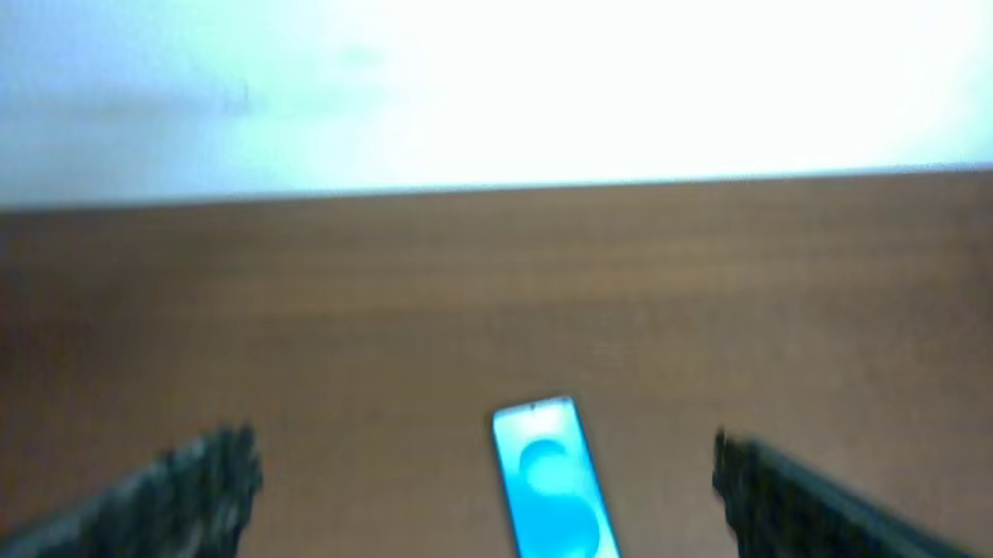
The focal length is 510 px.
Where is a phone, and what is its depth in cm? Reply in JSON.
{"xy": [560, 518], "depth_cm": 38.9}
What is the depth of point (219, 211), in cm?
53.0
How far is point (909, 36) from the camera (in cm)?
44.2
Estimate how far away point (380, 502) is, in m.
0.399
